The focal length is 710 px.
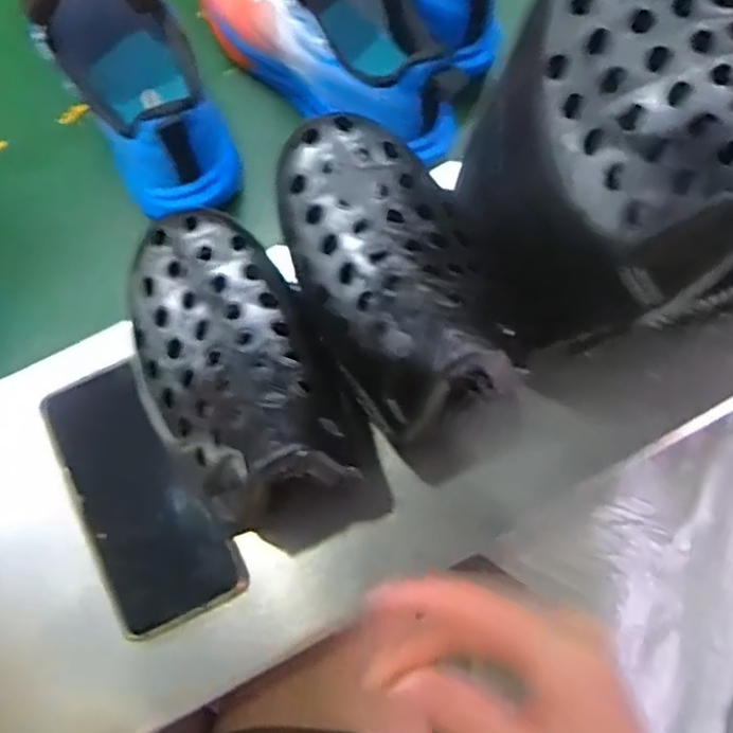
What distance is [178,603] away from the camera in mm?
417

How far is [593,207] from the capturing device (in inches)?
10.95

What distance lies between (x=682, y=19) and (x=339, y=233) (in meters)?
0.155

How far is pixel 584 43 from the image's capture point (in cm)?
27.9

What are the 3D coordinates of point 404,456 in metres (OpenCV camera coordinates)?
(0.023, 0.056, 0.441)

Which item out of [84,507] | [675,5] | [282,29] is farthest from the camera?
[282,29]

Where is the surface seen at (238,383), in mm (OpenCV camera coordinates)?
(-54, 7, 297)

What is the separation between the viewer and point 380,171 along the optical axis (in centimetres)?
31.2

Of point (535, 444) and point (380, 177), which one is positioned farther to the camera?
point (535, 444)

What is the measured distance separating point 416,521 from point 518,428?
0.087m

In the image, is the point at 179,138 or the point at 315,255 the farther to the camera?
the point at 179,138

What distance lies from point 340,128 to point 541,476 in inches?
10.33

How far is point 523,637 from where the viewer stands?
25.5 centimetres

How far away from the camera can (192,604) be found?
1.368 feet

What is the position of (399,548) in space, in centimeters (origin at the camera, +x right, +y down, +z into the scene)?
(2.1, 11.2, 43.7)

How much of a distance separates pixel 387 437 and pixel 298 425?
0.161 meters

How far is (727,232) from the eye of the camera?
24.5 cm

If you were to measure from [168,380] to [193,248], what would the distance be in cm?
6.1

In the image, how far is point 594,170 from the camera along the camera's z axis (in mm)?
277

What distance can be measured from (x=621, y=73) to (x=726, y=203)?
0.070 m

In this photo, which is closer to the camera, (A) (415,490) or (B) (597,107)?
(B) (597,107)

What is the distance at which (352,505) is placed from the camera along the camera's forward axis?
438mm

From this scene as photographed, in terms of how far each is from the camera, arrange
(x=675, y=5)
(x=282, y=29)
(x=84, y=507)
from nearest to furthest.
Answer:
(x=675, y=5), (x=84, y=507), (x=282, y=29)
